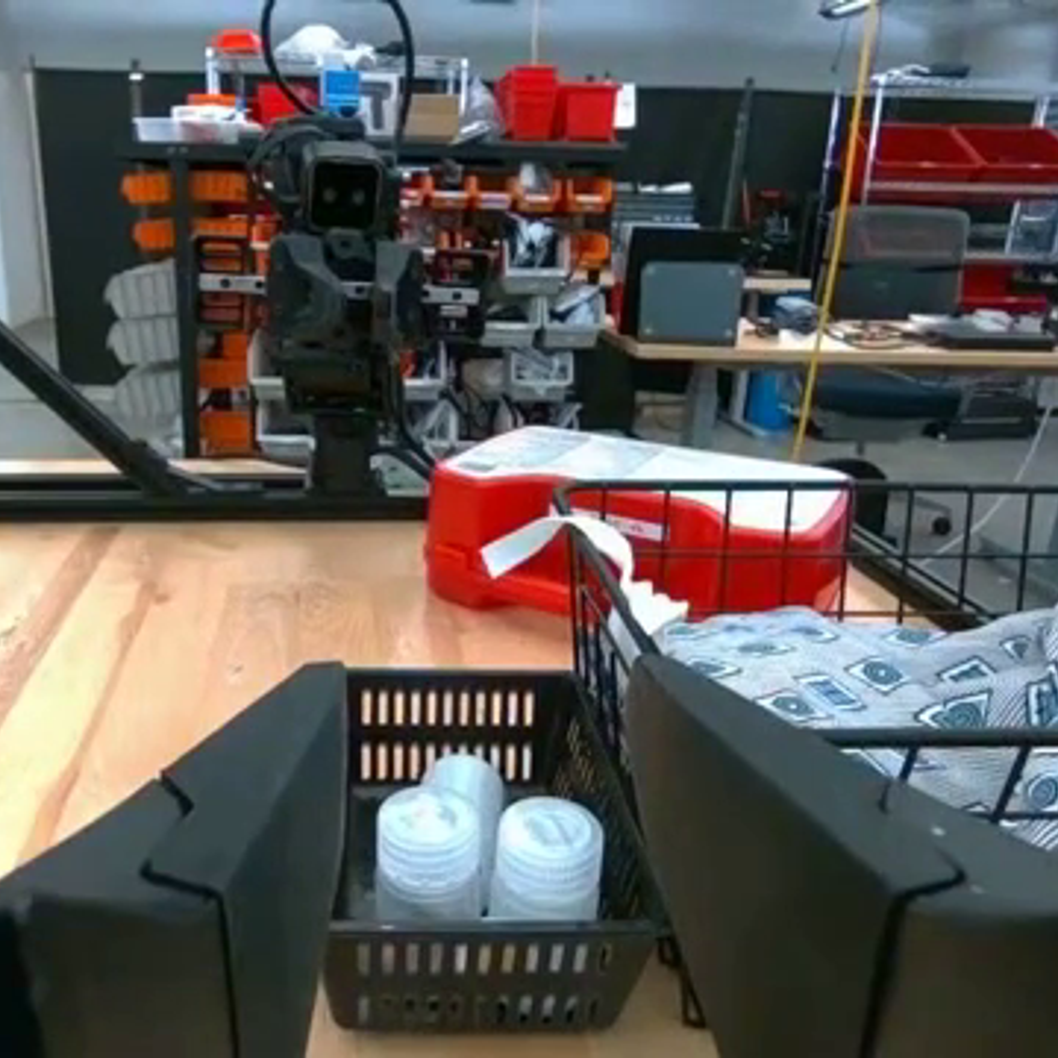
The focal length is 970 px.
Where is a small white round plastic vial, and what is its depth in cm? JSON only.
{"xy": [548, 862], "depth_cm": 28.5}
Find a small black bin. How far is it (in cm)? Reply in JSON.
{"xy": [451, 974], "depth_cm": 28.9}
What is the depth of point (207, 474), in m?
0.82
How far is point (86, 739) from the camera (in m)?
0.46
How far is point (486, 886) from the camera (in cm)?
31.0
